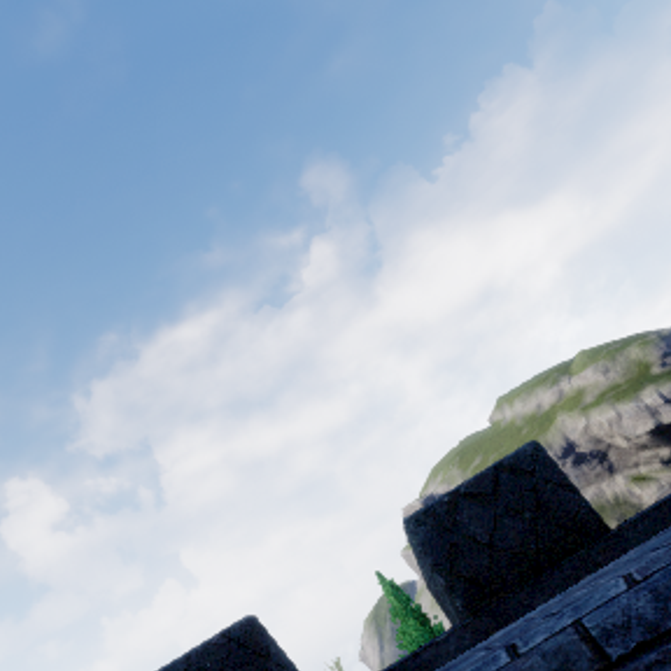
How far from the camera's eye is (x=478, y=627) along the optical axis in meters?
6.01

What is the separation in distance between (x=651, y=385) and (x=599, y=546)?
3117 inches

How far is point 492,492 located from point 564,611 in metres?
4.50

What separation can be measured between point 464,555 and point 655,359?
84015 mm

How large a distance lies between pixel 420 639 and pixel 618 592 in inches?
1404

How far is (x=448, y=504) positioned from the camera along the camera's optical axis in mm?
6590

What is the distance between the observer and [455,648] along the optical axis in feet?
19.5

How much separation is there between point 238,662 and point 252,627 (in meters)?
0.31

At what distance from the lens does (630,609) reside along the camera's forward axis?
215 centimetres

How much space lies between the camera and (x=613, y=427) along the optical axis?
81702 mm

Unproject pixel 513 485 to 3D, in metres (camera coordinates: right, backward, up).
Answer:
(1.41, -6.64, -1.30)

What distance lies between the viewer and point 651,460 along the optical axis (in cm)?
8120

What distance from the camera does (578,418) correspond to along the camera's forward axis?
85.5 meters

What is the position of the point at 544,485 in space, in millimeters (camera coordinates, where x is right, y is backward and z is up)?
(1646, -6636, -1286)

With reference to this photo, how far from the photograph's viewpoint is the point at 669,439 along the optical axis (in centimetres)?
7996

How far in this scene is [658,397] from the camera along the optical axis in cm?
7877

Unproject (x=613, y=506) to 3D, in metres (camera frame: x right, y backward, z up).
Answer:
(26.69, -81.21, -17.62)

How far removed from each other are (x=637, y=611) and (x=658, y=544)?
550 millimetres
